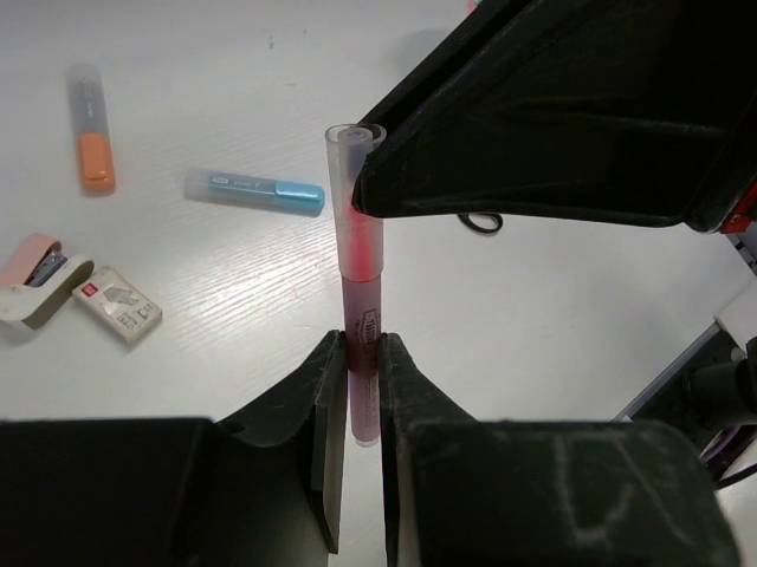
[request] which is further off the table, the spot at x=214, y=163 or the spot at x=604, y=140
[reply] spot at x=604, y=140
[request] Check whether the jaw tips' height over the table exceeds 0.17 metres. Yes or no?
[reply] Yes
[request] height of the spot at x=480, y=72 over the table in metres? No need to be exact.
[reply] 0.31
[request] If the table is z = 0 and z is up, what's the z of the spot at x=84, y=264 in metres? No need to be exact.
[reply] 0.02
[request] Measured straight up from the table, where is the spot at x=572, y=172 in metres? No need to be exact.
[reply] 0.30
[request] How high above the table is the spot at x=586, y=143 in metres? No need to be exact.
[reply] 0.30
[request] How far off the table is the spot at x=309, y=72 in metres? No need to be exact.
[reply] 0.00
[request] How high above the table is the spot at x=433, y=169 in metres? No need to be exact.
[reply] 0.29
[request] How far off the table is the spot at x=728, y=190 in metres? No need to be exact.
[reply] 0.31
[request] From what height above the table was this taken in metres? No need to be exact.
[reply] 0.37
